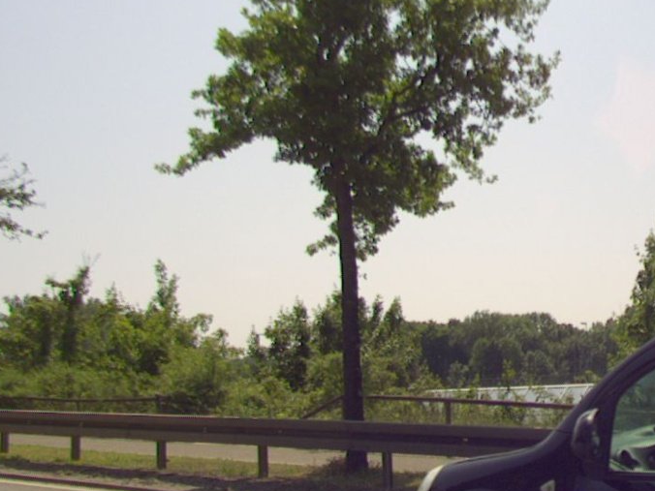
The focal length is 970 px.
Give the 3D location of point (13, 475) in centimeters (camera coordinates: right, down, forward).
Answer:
(-406, 300, 1395)

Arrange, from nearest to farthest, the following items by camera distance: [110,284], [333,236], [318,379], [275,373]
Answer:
[333,236], [318,379], [275,373], [110,284]

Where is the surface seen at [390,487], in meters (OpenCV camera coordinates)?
(0.65, 2.45, 10.05)

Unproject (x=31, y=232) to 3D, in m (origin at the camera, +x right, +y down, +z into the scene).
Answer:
(-5.67, -0.16, 21.17)

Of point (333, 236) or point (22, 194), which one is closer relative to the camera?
point (333, 236)

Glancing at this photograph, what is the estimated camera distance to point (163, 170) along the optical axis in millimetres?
13751

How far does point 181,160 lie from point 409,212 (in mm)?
3104

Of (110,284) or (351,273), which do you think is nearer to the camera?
(351,273)

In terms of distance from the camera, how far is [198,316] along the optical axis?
27618 millimetres

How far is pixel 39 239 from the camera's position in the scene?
2099 cm

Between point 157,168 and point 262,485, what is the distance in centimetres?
493

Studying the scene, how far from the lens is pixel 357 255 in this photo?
1190 cm

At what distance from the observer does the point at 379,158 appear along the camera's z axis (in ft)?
39.2

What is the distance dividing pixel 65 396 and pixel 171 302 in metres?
3.08

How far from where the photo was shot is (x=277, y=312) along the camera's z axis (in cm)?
2390

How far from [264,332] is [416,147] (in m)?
12.4

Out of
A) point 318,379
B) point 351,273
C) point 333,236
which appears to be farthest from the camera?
point 318,379

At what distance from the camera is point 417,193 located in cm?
1349

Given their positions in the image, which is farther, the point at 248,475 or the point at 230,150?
the point at 230,150

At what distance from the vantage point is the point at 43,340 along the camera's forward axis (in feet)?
92.7

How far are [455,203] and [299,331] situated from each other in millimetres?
10368

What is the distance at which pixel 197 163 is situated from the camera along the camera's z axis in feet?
44.4

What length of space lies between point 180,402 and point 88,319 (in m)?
10.2
